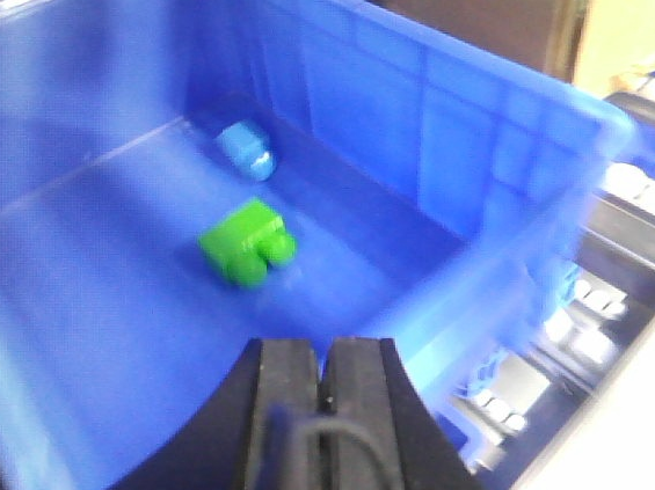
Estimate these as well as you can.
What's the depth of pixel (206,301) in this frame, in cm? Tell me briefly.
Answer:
The distance from the camera to pixel (206,301) is 43.2 cm.
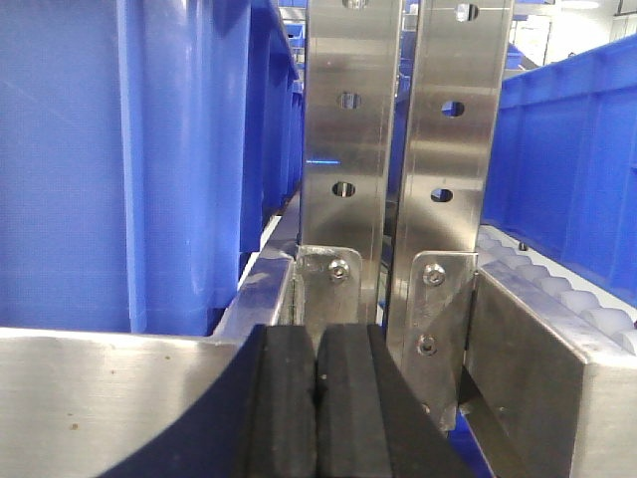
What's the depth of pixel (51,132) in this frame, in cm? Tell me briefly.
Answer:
The distance from the camera to pixel (51,132) is 19.5 cm.
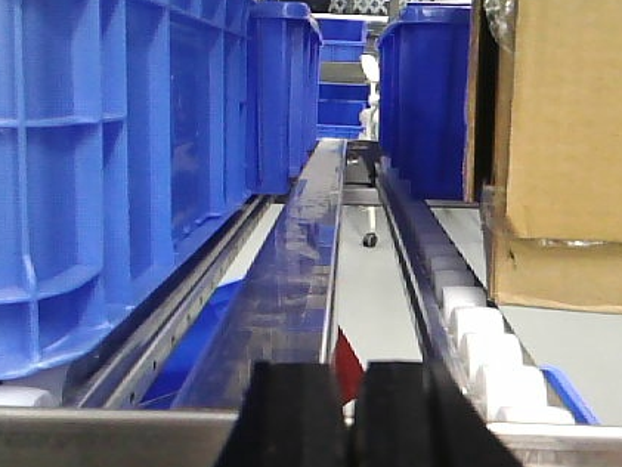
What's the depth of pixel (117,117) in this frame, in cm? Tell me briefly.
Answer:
The distance from the camera to pixel (117,117) is 28.9 cm.
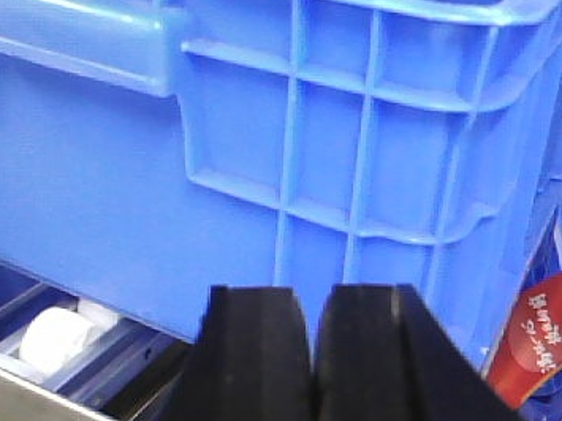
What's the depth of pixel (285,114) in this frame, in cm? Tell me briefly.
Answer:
The distance from the camera to pixel (285,114) is 24.9 cm.
